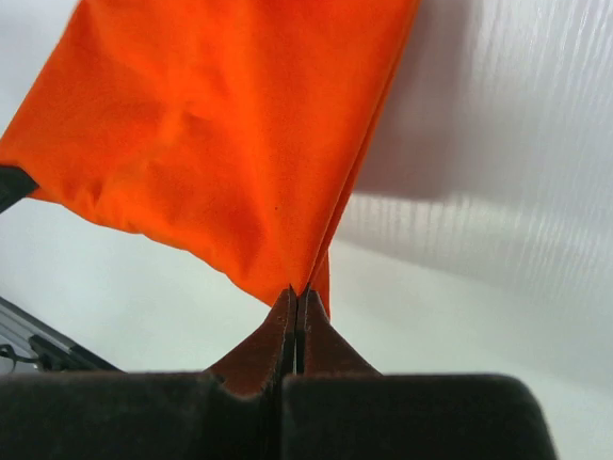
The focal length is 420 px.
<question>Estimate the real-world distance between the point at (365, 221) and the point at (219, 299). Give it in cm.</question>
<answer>It comes to 14.3 centimeters.</answer>
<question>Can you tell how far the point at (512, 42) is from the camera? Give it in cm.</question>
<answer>Estimated at 15.8 centimeters.</answer>
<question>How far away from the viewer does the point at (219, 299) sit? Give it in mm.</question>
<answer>That's 312 millimeters.</answer>
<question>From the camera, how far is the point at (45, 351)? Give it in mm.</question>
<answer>526 millimeters, roughly.</answer>
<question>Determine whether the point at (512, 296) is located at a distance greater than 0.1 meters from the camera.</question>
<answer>Yep</answer>
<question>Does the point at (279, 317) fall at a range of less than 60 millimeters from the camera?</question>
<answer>Nope</answer>
